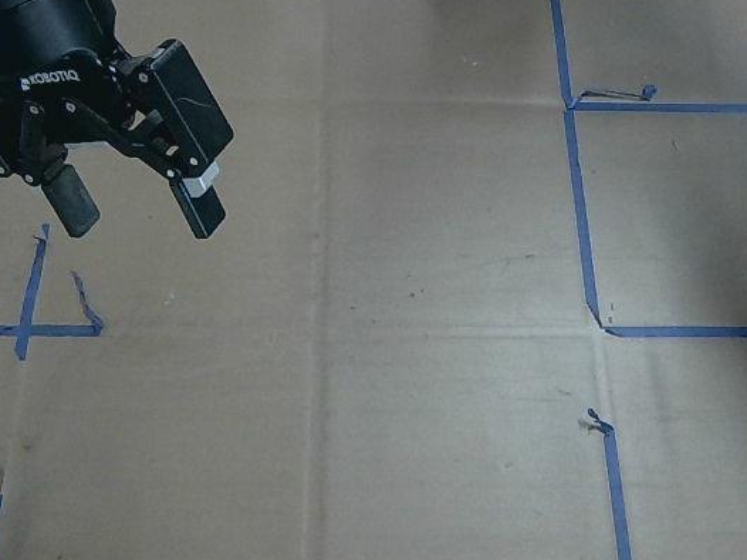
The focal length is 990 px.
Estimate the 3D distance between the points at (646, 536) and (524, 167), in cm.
34.7
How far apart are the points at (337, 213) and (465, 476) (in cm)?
26.1
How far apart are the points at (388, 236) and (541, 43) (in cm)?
27.7
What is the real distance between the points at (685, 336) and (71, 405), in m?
0.53
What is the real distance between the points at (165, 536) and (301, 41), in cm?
48.5
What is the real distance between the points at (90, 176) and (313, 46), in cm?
25.4
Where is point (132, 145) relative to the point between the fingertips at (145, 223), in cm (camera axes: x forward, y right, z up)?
-6.2, 1.0, 4.1
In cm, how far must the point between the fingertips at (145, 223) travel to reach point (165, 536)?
33.3
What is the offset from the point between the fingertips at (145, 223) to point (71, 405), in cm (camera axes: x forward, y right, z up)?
26.4, -12.9, -16.0
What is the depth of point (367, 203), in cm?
91.8
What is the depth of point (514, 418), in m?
0.83
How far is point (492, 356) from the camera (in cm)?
85.0
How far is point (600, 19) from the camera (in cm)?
103.9
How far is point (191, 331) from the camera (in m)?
0.85
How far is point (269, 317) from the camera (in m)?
0.86
